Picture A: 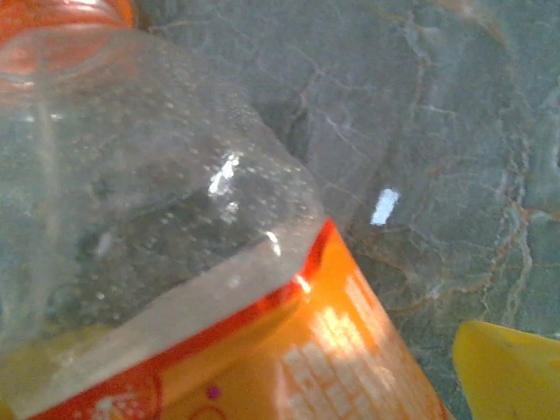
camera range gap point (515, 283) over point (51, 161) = 0.028 m
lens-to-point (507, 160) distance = 0.093 m
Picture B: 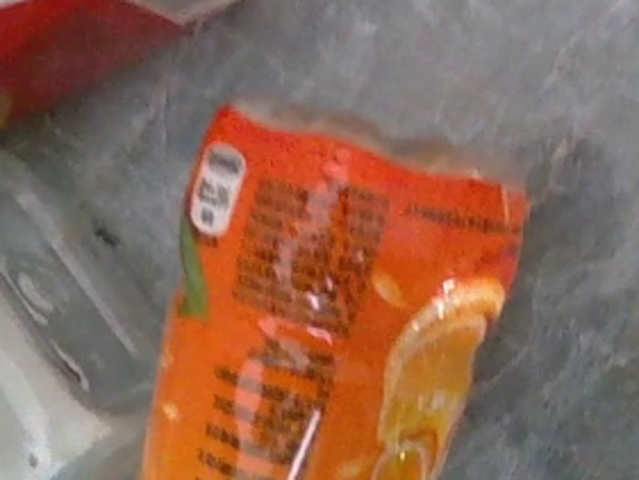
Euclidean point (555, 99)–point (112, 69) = 0.102 m
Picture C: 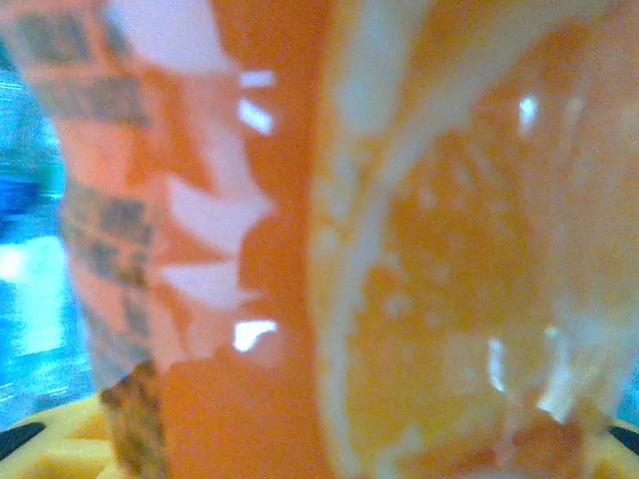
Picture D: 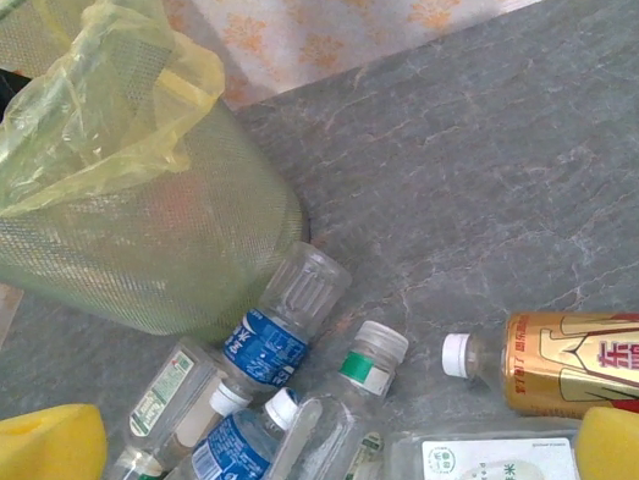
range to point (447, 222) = 0.431 m
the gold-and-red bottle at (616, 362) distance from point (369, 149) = 0.334 m
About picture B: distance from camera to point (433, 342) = 0.149 m
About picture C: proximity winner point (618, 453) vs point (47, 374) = point (618, 453)
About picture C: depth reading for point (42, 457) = 0.056 m
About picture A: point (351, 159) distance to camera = 0.089 m
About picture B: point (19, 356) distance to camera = 0.171 m
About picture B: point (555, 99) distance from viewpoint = 0.193 m
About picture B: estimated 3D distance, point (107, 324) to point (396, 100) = 0.081 m
